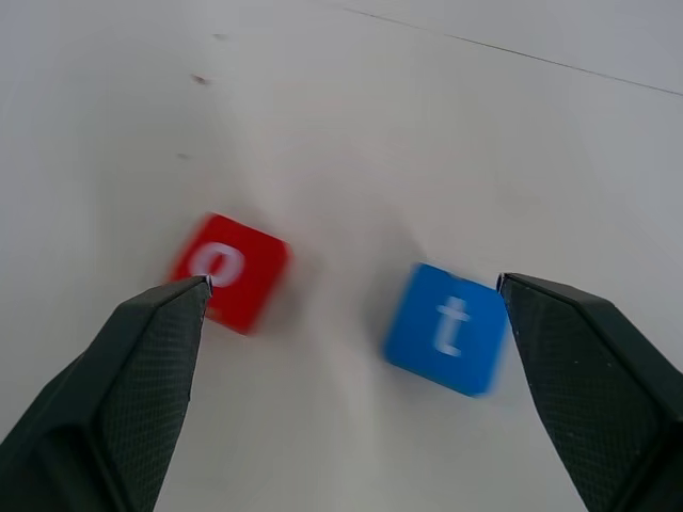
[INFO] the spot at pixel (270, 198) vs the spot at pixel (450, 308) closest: spot at pixel (450, 308)
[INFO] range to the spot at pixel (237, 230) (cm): 14.6
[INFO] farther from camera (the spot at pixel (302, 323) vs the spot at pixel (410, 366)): spot at pixel (302, 323)
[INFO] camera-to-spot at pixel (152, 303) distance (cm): 7.7
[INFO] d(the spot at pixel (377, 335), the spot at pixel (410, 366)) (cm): 2.0
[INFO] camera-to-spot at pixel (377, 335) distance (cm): 14.6
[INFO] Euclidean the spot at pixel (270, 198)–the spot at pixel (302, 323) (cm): 5.5
